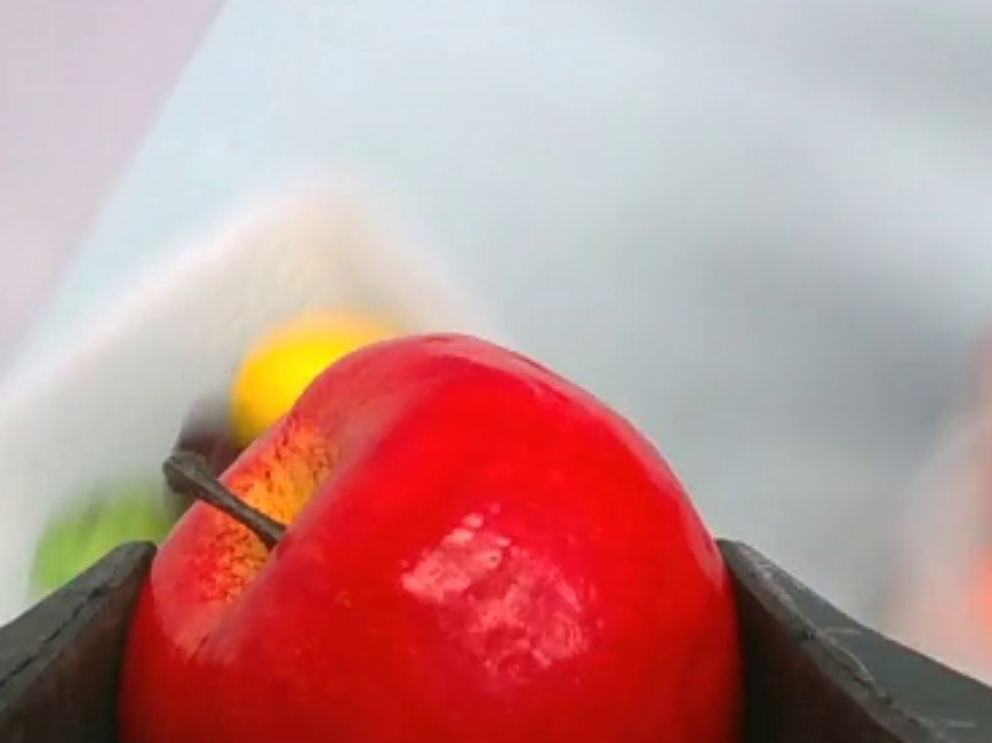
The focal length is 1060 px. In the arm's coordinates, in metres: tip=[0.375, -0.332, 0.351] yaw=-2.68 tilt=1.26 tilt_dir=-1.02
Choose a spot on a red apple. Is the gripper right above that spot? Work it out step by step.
Red apple: pixel (444, 722)
Where the gripper would land: (439, 571)
Error right in the picture ≈ 0.012 m
Error up in the picture ≈ -0.026 m
Picture right, in the arm's axes = (cos(yaw), sin(yaw)) = (cos(-2.68), sin(-2.68)) = (-0.895, -0.445)
Picture up, in the arm's axes = (-sin(yaw), cos(yaw)) = (0.445, -0.895)
Move = error right · picture right + error up · picture up = 0.012 · (-0.895, -0.445) + (-0.026) · (0.445, -0.895) = (-0.022, 0.018) m
New position = tip + move = (0.375, -0.332) + (-0.022, 0.018) = (0.353, -0.314) m
Distance to move = √((-0.022)² + 0.018²) = 0.028 m
Lined up (within 0.02 m)? 0.028 ≥ 0.02, so no
